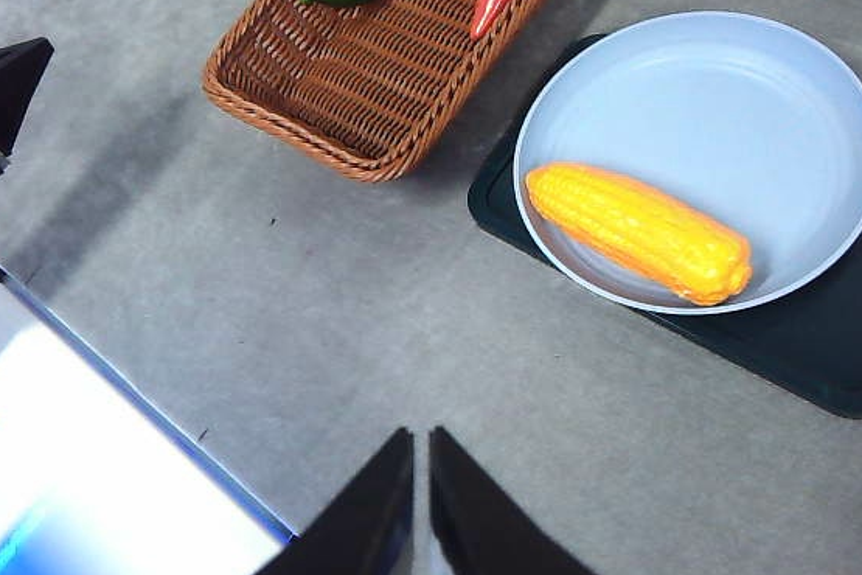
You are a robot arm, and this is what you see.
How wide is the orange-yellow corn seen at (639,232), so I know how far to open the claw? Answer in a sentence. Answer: Measured across, the orange-yellow corn seen at (639,232) comes to 5 centimeters.
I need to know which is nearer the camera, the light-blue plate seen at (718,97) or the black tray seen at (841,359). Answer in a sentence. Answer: Of the light-blue plate seen at (718,97) and the black tray seen at (841,359), the one in front from the camera's view is the black tray.
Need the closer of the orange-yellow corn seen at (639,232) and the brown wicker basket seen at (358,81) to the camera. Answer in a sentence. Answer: Of the two, the orange-yellow corn seen at (639,232) and the brown wicker basket seen at (358,81), the one nearest the camera is the orange-yellow corn.
